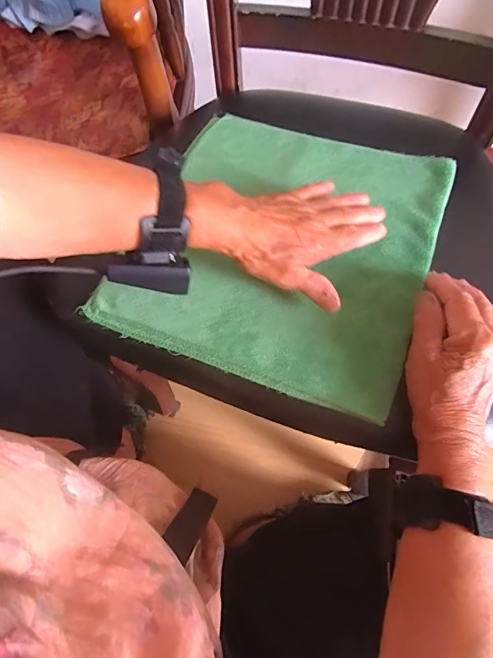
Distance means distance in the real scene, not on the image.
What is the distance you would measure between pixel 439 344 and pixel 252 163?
1.034 ft

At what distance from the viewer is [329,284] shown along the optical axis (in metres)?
0.35

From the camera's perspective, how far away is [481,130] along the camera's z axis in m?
0.50

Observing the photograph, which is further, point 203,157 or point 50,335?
point 50,335

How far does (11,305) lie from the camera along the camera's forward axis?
52.2 centimetres

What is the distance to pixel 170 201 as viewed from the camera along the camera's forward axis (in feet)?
0.96

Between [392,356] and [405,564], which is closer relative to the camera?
[405,564]

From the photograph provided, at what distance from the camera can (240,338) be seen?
374 mm

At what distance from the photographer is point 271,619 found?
0.47 meters

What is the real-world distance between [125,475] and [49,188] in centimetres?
29.4

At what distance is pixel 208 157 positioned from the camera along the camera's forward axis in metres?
0.50

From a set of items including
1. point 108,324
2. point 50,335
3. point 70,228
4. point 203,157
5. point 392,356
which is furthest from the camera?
point 50,335

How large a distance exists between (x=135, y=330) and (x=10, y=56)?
2.649 feet

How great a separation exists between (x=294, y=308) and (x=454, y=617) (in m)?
0.25

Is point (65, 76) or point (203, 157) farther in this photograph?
point (65, 76)

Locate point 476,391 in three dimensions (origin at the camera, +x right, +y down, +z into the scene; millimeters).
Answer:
(170, 46, 295)

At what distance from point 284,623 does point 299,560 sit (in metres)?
0.08

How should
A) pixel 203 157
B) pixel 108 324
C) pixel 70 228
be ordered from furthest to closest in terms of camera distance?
pixel 203 157
pixel 108 324
pixel 70 228

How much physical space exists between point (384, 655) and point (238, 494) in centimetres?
56.0

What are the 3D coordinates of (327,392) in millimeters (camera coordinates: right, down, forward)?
(71, 55, 350)

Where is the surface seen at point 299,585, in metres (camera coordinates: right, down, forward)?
(0.065, 0.318, 0.496)

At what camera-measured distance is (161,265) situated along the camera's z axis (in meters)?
0.34

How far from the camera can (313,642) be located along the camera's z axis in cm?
42.8
